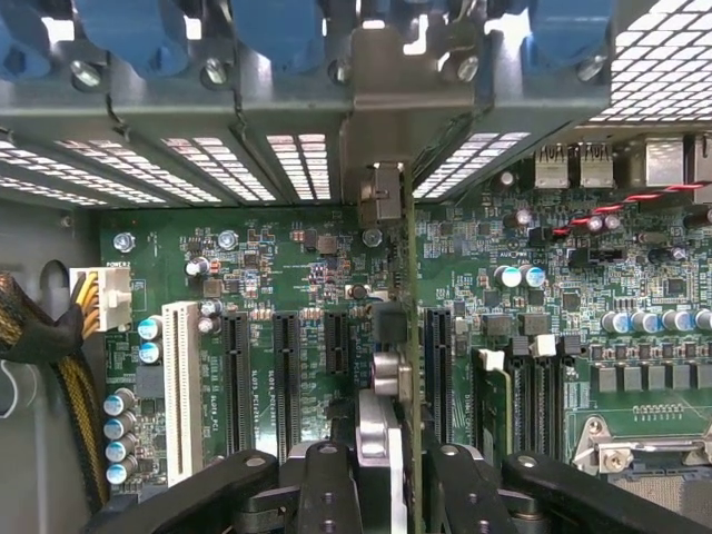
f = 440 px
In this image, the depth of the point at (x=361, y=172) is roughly 12 cm.
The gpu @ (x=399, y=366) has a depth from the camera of 12 cm.
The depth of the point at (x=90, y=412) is 17 cm.
